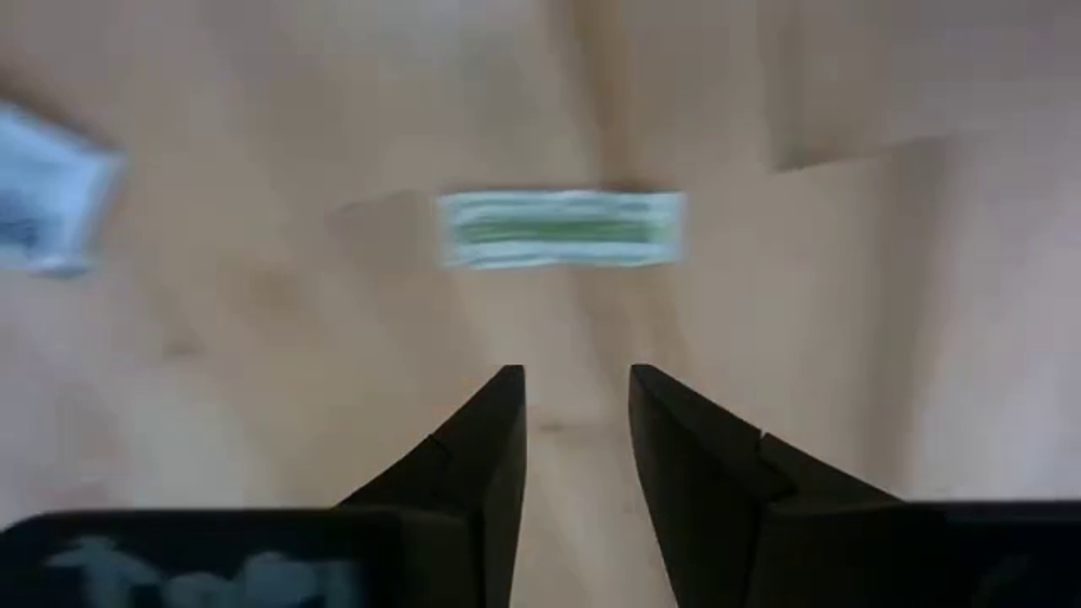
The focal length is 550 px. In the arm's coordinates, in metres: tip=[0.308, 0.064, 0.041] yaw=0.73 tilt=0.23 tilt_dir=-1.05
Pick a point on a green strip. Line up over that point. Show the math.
Green strip: at (563, 228)
Going straight down, the gripper lands at: (586, 252)
Offset right in the picture ≈ -0.007 m
Offset up in the picture ≈ 0.007 m
Picture right, in the arm's axes = (cos(yaw), sin(yaw)) = (cos(0.73), sin(0.73)) = (0.745, 0.667)
Picture up, in the arm's axes = (-sin(yaw), cos(yaw)) = (-0.667, 0.745)
Move = offset right × picture right + offset up × picture up = -0.007 × (0.745, 0.667) + 0.007 × (-0.667, 0.745) = (-0.010, 0.001) m
Goal = tip + move = (0.308, 0.064) + (-0.010, 0.001) = (0.298, 0.065) m
Distance to move = √((-0.010)² + 0.001²) = 0.010 m
Lined up before the move (within 0.02 m)? 0.010 < 0.02, so yes
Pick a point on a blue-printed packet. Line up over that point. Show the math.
Blue-printed packet: at (43, 203)
Going straight down, the gripper lands at: (586, 252)
Offset right in the picture ≈ -0.148 m
Offset up in the picture ≈ 0.017 m
Picture right, in the arm's axes = (cos(yaw), sin(yaw)) = (cos(0.73), sin(0.73)) = (0.745, 0.667)
Picture up, in the arm's axes = (-sin(yaw), cos(yaw)) = (-0.667, 0.745)
Move = offset right × picture right + offset up × picture up = -0.148 × (0.745, 0.667) + 0.017 × (-0.667, 0.745) = (-0.122, -0.086) m
Goal = tip + move = (0.308, 0.064) + (-0.122, -0.086) = (0.186, -0.022) m
Distance to move = √((-0.122)² + (-0.086)²) = 0.149 m
Lined up before the move (within 0.02 m)? 0.149 ≥ 0.02, so no
